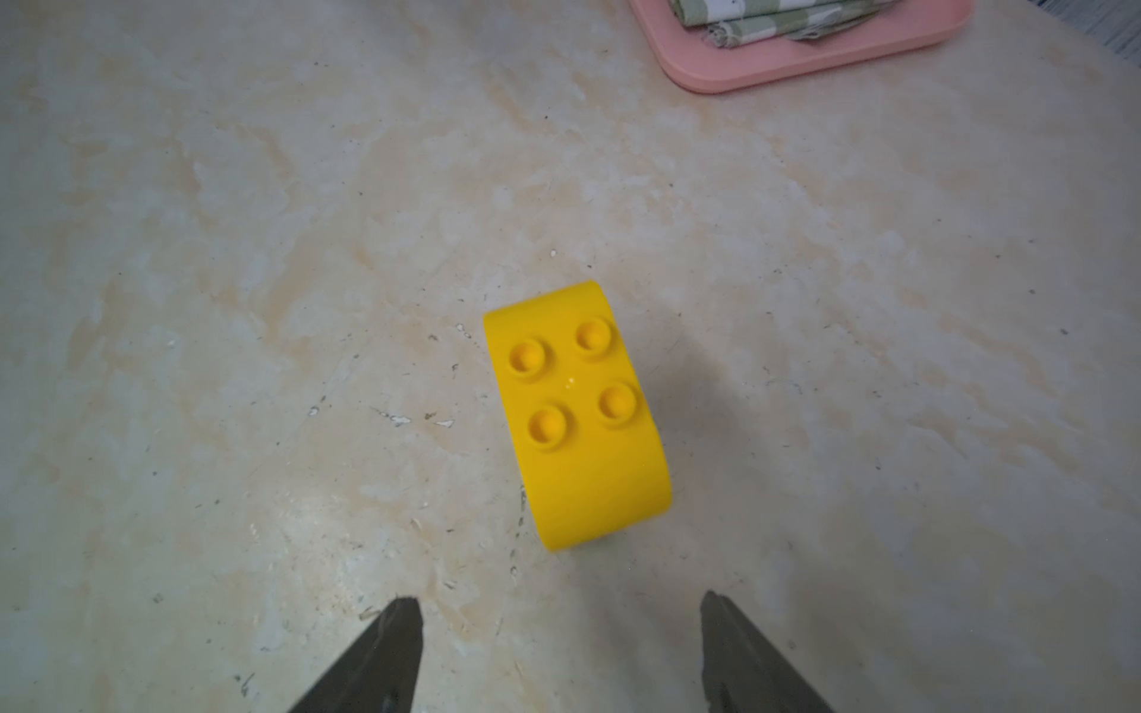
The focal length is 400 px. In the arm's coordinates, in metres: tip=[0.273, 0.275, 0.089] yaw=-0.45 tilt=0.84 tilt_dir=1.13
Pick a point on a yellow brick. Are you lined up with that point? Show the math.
Yellow brick: at (580, 422)
Where the gripper would land if lowered straight down: (568, 577)
Offset right in the image ~ 0.004 m
Offset up in the image ~ 0.034 m
Image right, in the arm's axes = (cos(yaw), sin(yaw)) = (cos(-0.45), sin(-0.45)) = (0.900, -0.435)
Image up, in the arm's axes = (-sin(yaw), cos(yaw)) = (0.435, 0.900)
Move = offset right * image right + offset up * image up = 0.004 * (0.900, -0.435) + 0.034 * (0.435, 0.900) = (0.018, 0.029) m
Goal = tip + move = (0.273, 0.275) + (0.018, 0.029) = (0.291, 0.304) m
Length of the move = sqrt(0.018**2 + 0.029**2) = 0.034 m
Lined up (within 0.02 m)? 0.034 >= 0.02, so no
